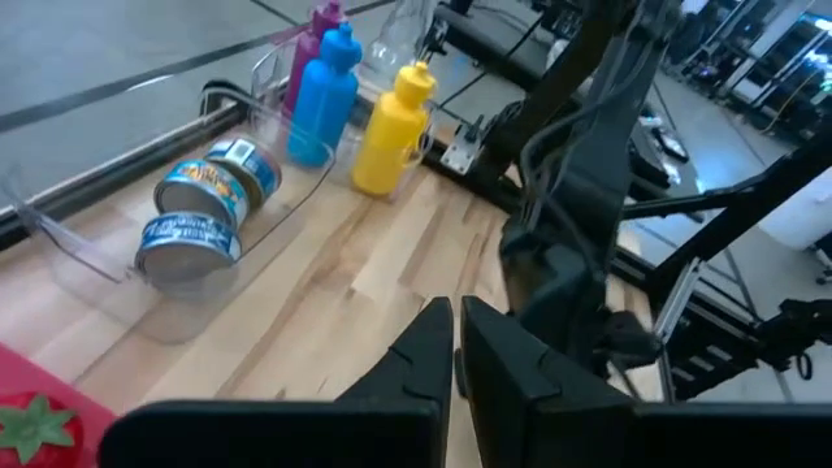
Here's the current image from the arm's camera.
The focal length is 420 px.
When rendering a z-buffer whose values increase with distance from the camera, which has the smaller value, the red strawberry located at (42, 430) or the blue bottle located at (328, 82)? The red strawberry.
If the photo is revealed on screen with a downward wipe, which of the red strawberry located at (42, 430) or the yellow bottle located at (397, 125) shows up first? The yellow bottle.
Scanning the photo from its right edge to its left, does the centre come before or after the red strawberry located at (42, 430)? Before.
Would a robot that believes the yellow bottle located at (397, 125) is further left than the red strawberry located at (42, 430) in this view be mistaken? Yes.
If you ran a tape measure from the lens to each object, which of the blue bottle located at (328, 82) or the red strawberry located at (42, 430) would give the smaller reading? The red strawberry.
